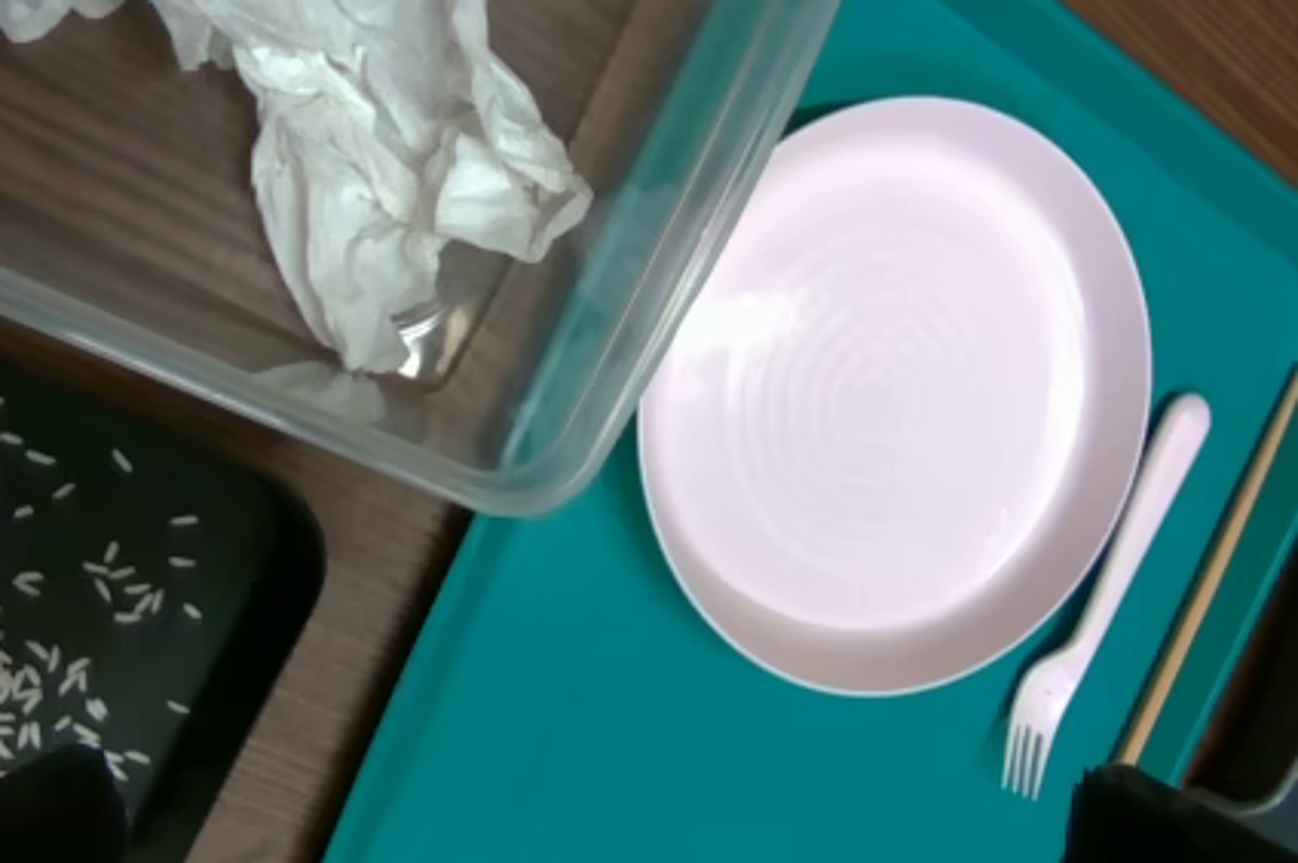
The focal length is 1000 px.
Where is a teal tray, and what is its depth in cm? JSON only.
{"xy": [644, 824], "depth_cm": 32.8}
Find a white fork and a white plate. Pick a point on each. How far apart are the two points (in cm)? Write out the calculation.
White fork: at (1054, 677), depth ≈ 36.3 cm
White plate: at (895, 402), depth ≈ 32.7 cm
Gap across the image ≈ 12.1 cm
Depth gap = 36.3 − 32.7 = 3.6 cm
Straight-line distance = √(gap across the image² + depth gap²) = √(12.1² + 3.6²) = 12.6 cm
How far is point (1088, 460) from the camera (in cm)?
34.1
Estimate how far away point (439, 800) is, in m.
0.304
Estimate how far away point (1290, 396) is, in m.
0.387
